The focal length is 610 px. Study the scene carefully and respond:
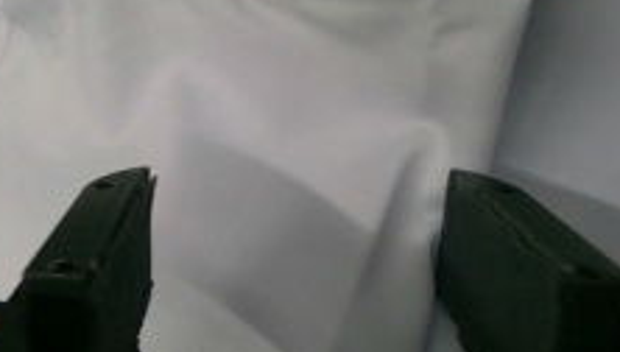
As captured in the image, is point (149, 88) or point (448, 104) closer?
point (448, 104)

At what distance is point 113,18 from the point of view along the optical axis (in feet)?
0.420

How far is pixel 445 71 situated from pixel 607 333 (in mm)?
40

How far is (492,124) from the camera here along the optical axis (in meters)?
0.090

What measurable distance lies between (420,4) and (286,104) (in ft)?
0.090

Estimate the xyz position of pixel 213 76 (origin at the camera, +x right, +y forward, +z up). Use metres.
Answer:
(-0.019, 0.115, 0.019)

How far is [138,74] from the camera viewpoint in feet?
0.421

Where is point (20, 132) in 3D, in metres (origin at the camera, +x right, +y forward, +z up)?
(-0.076, 0.151, 0.011)

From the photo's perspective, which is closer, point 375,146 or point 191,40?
point 375,146

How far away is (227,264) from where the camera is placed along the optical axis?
9.9 cm

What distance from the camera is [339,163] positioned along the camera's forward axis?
0.098m

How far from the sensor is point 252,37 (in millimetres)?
109

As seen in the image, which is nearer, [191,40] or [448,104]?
[448,104]

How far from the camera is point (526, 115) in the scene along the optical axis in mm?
114

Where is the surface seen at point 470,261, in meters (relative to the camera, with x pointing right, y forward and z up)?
(0.021, 0.083, -0.011)

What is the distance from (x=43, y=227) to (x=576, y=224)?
0.354ft

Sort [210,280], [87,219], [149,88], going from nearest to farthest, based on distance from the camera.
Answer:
[87,219], [210,280], [149,88]

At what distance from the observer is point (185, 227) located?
10.5 cm

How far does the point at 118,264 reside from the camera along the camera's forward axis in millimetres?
73

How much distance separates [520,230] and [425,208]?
0.020 meters

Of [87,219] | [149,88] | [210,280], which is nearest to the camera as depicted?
[87,219]

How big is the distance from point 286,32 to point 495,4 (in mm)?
34
